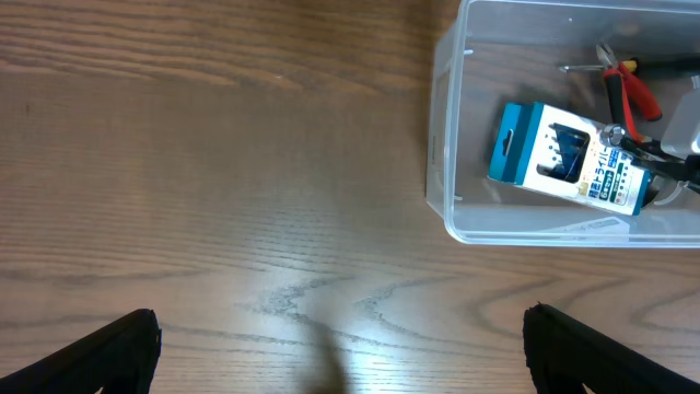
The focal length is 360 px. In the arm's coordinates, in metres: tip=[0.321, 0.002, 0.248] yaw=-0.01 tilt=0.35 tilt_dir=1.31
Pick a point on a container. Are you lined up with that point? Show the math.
Container: pixel (511, 38)
Spot straight below the gripper: (328, 201)
Offset right in the picture ≈ 0.175 m
Offset up in the picture ≈ 0.160 m
Picture right, in the arm's axes = (cos(yaw), sin(yaw)) = (cos(-0.01), sin(-0.01)) = (1.000, -0.010)
Picture up, in the arm's axes = (-sin(yaw), cos(yaw)) = (0.010, 1.000)
Move = offset right × picture right + offset up × picture up = 0.175 × (1.000, -0.010) + 0.160 × (0.010, 1.000) = (0.177, 0.158) m
Target = tip + move = (0.321, 0.002) + (0.177, 0.158) = (0.498, 0.160) m
Distance to move = √(0.177² + 0.158²) = 0.237 m
Lined up (within 0.02 m)? 0.237 ≥ 0.02, so no
